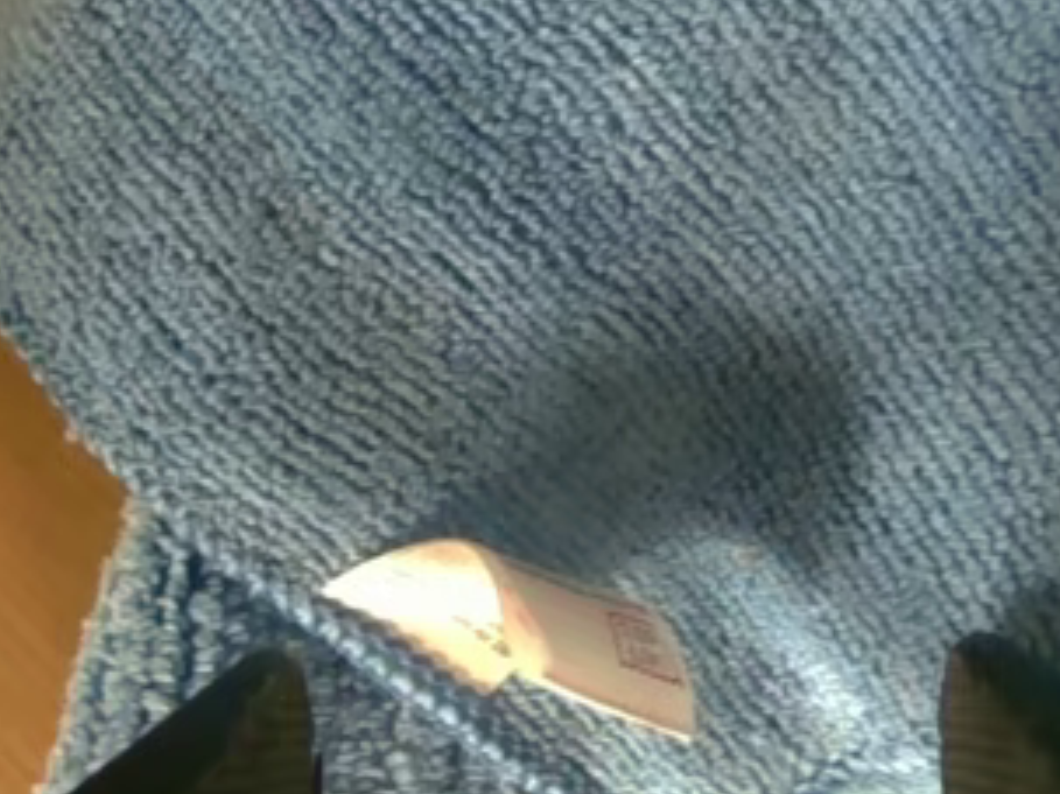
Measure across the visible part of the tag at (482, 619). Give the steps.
Real span ≈ 3.6 cm
Endpoints: (349, 572), (692, 694)
Apparent span = √((692 − 349)² + (694 − 572)²) = 364 px
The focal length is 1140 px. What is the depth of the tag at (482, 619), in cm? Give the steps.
Depth = focal length × real span / apparent span = 1140 × 3.6 / 364 = 11.3 cm
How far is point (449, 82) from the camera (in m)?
0.103
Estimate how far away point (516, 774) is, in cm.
12.2
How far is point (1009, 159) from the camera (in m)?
0.098
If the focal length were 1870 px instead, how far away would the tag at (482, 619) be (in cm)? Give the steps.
Depth = focal length × real span / apparent span = 1870 × 3.6 / 364 = 18.5 cm
